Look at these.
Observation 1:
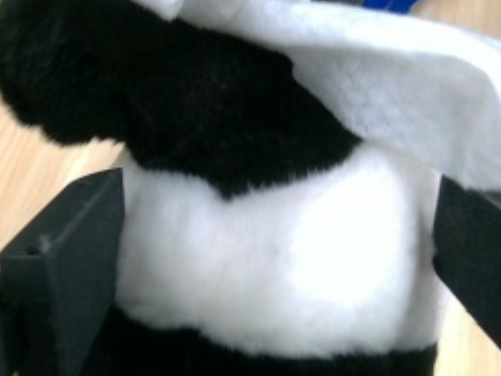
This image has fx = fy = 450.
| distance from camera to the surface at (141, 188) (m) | 0.095 |
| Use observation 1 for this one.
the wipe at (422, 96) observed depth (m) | 0.082 |
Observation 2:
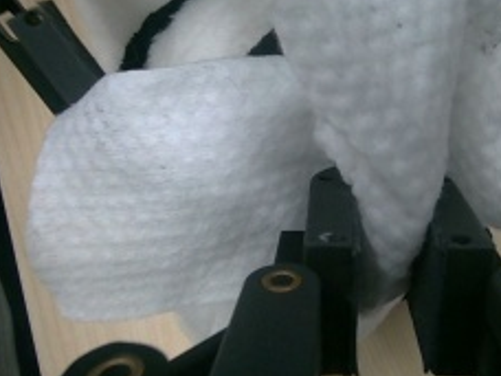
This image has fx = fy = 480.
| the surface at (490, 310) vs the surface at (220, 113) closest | surface at (490, 310) |
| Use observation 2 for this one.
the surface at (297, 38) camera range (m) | 0.072 |
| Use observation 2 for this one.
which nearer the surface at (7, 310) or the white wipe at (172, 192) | white wipe at (172, 192) |
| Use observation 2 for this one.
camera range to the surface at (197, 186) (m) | 0.091 |
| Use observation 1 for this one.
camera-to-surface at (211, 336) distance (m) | 0.106 |
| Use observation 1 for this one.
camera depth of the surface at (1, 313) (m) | 0.065 |
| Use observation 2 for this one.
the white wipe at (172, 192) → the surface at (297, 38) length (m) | 0.037 |
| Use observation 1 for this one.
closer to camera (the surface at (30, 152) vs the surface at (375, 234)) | surface at (375, 234) |
